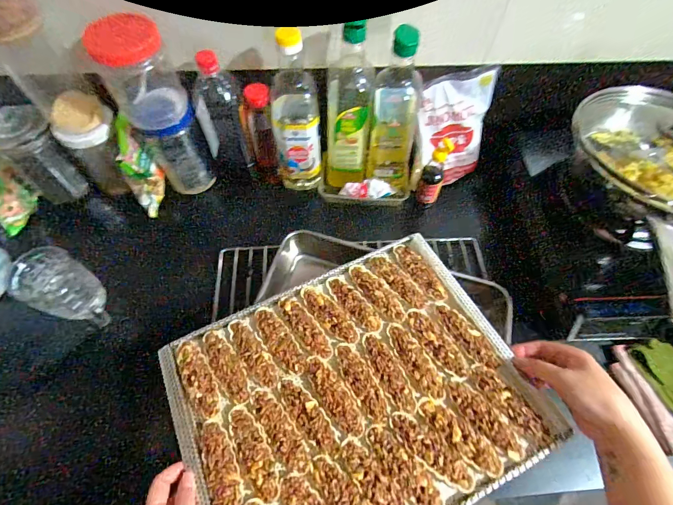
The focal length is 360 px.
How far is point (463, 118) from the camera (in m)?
0.637
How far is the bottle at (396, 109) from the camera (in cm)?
58.9
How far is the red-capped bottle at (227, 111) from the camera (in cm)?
60.8
